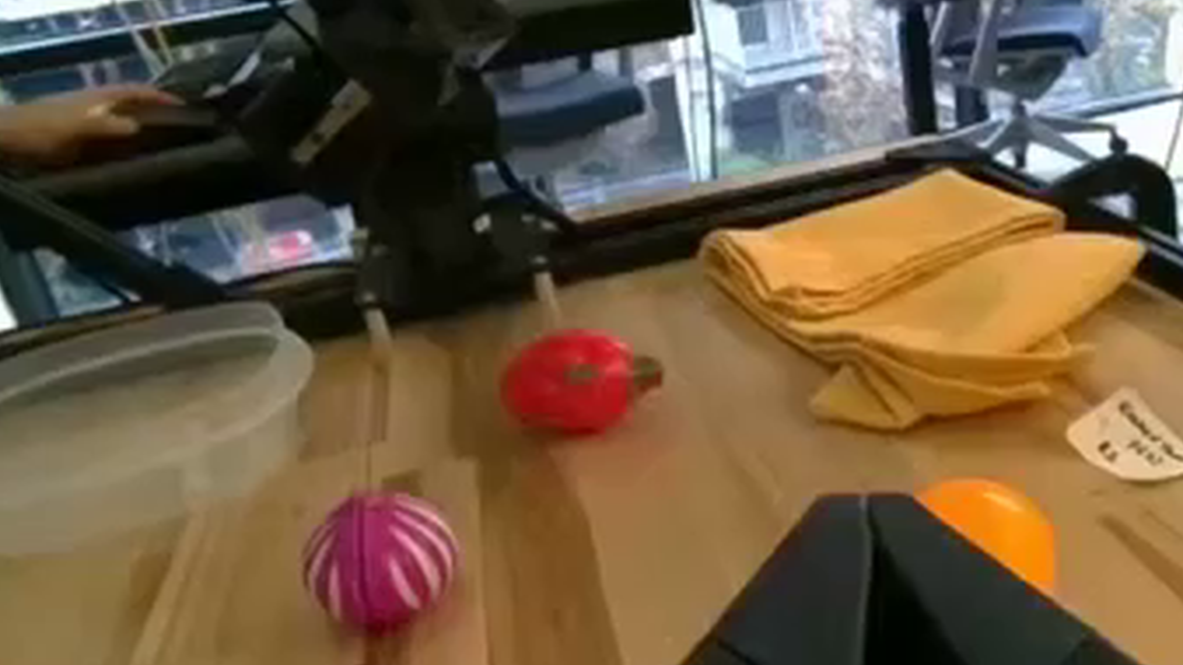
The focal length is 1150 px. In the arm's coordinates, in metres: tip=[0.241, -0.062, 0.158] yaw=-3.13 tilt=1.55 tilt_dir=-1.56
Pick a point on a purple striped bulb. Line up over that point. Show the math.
Purple striped bulb: pixel (383, 547)
Where the gripper would land: below the picture
Error right in the picture ≈ -0.169 m
Error up in the picture ≈ 0.263 m
Picture right, in the arm's axes = (cos(yaw), sin(yaw)) = (cos(-3.13), sin(-3.13)) = (-1.000, -0.012)
Picture up, in the arm's axes = (-sin(yaw), cos(yaw)) = (0.012, -1.000)
Move = error right × picture right + error up × picture up = -0.169 × (-1.000, -0.012) + 0.263 × (0.012, -1.000) = (0.172, -0.261) m
Goal = tip + move = (0.241, -0.062) + (0.172, -0.261) = (0.413, -0.323) m
Distance to move = √(0.172² + (-0.261)²) = 0.313 m
Lined up before moving (within 0.02 m)? 0.313 ≥ 0.02, so no
